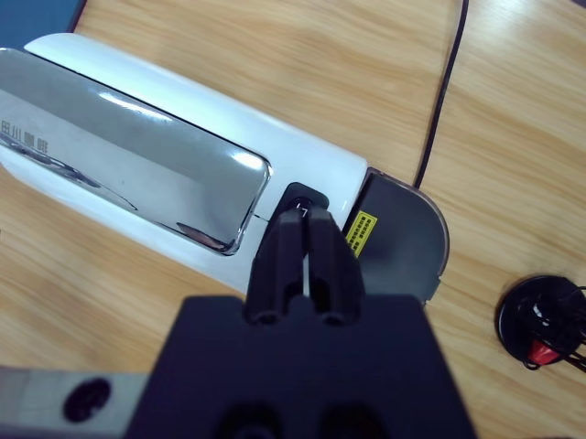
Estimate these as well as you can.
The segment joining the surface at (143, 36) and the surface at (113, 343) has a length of 42 cm.
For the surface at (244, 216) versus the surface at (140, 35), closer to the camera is the surface at (244, 216).
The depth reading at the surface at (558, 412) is 33 cm.
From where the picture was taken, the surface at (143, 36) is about 35 cm away.
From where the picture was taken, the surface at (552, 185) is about 31 cm away.
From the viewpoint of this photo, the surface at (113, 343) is 38 cm away.
